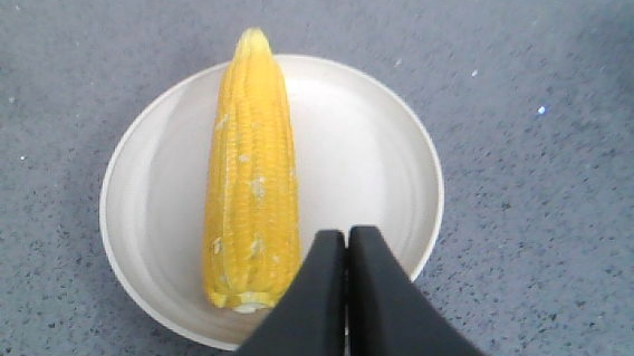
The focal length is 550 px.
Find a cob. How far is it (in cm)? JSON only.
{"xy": [251, 241], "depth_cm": 27.6}
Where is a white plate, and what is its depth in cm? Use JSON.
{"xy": [365, 154], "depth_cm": 35.6}
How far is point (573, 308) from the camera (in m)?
0.307
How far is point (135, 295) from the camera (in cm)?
27.7
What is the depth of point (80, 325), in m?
0.295
